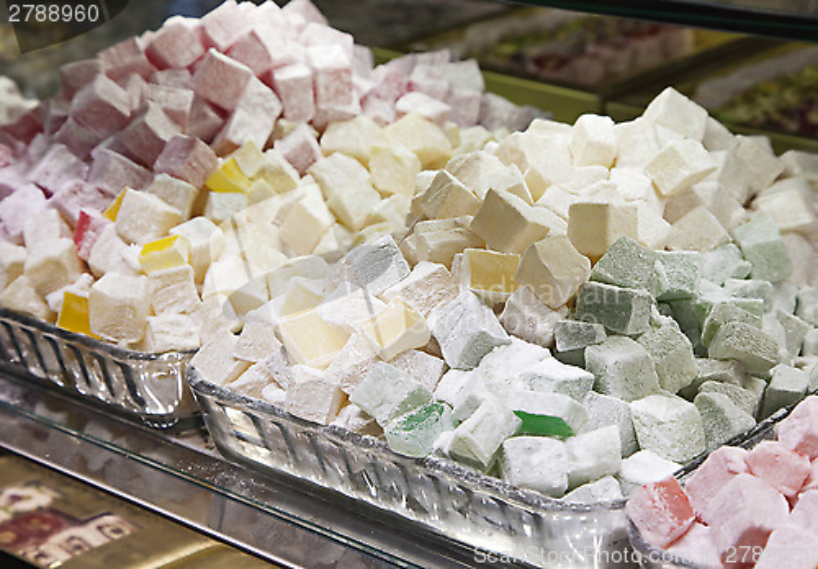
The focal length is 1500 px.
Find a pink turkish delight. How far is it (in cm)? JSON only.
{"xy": [249, 120], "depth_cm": 71.3}
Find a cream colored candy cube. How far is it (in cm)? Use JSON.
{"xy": [509, 223], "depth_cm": 55.7}
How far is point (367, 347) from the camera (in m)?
0.542
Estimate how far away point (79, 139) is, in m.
0.726
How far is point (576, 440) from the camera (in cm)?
49.5
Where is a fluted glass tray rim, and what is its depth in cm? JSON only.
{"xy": [382, 448], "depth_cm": 50.9}
